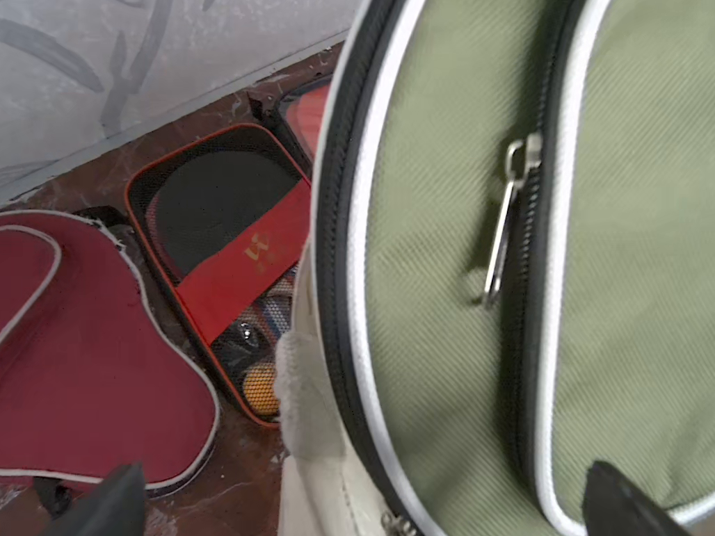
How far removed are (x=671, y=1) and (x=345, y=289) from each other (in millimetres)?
99

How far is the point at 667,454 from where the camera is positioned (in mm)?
144

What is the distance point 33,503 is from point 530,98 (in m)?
0.43

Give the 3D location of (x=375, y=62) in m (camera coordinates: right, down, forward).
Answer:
(0.004, -0.040, 0.093)

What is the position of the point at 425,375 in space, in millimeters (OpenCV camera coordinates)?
(16, 23, 114)

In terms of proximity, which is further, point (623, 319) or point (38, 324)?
point (38, 324)

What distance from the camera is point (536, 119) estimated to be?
10.5 cm

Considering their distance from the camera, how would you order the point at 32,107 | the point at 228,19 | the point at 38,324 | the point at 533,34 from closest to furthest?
the point at 533,34, the point at 38,324, the point at 32,107, the point at 228,19

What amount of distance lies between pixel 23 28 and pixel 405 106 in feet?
1.45

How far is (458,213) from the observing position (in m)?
0.11

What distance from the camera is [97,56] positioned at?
0.45m

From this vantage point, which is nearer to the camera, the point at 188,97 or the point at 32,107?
the point at 32,107

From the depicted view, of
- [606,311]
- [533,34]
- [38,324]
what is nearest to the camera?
[533,34]

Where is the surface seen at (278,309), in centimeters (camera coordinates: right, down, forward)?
(-7.2, 3.4, 43.8)

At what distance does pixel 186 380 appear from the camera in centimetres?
38.8

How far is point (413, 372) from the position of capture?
0.11m

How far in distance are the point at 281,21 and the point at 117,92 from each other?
21.9cm

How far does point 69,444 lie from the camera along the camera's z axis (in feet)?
1.18

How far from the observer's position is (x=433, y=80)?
0.320ft

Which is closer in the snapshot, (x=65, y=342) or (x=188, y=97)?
(x=65, y=342)

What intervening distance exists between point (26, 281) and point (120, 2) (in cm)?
25.1

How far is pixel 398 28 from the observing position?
3.61 inches

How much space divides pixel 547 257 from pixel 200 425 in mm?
337
